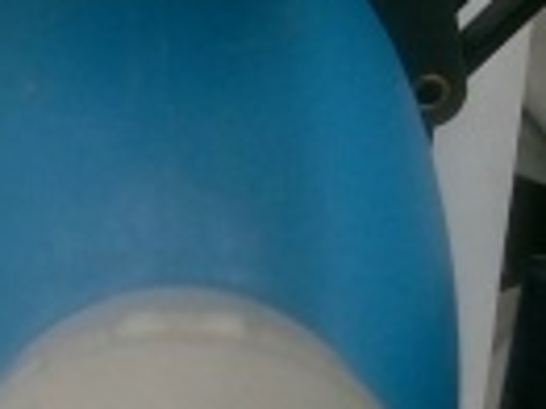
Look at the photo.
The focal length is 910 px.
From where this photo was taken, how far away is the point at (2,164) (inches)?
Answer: 2.3 in
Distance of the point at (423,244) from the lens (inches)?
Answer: 2.6 in
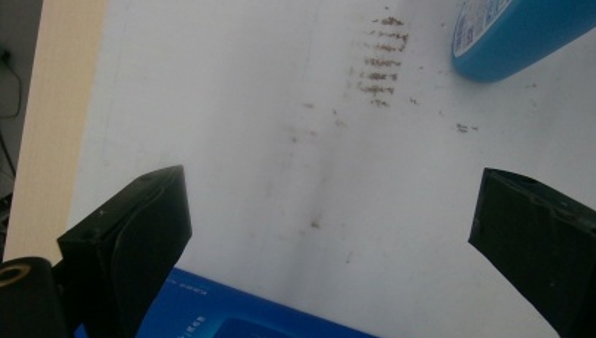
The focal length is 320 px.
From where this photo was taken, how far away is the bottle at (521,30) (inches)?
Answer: 6.3 in
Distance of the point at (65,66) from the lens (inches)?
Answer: 13.2 in
